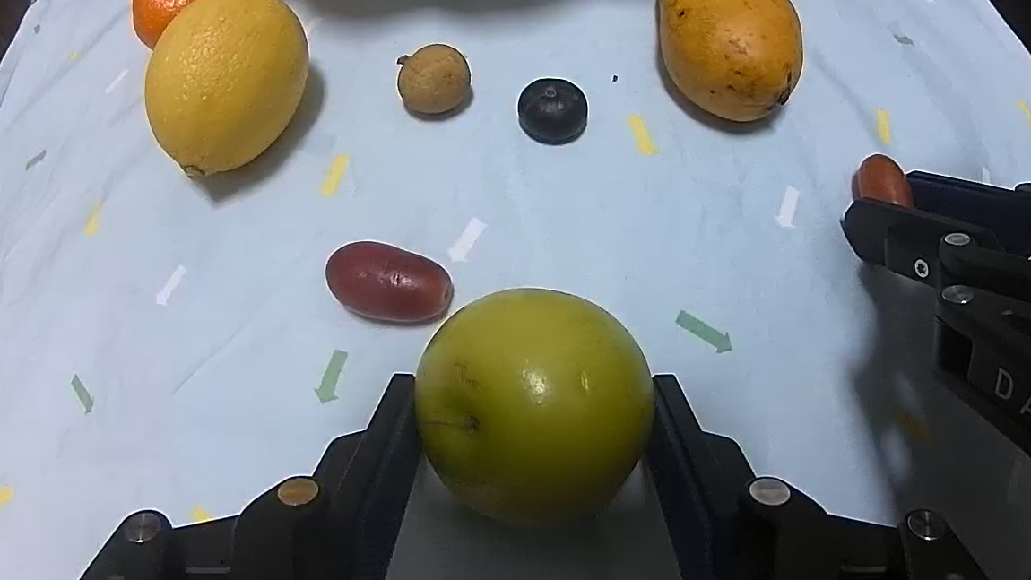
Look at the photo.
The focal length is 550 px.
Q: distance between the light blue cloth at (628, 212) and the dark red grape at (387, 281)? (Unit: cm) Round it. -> 7 cm
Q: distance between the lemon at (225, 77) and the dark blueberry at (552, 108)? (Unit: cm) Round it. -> 10 cm
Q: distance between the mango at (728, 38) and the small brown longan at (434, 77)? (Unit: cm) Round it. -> 9 cm
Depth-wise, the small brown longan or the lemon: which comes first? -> the lemon
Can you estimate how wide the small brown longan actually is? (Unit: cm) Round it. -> 2 cm
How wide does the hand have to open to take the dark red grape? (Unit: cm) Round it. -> 2 cm
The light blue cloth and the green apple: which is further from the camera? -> the light blue cloth
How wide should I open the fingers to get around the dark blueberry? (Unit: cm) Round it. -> 2 cm
